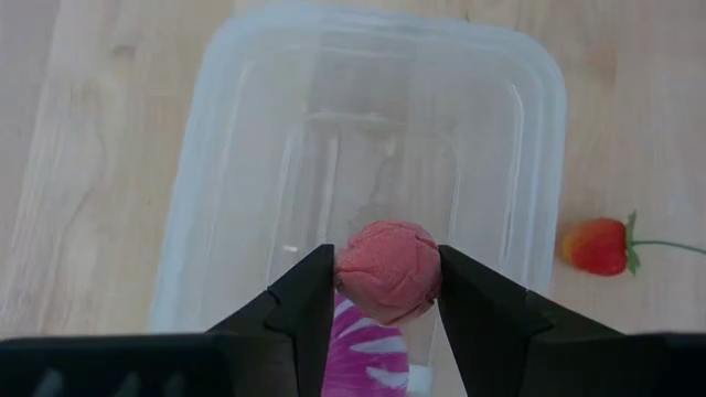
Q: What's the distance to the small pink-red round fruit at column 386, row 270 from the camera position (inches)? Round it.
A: around 4 inches
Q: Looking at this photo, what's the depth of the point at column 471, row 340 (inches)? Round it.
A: around 3 inches
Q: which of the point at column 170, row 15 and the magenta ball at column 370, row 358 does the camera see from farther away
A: the point at column 170, row 15
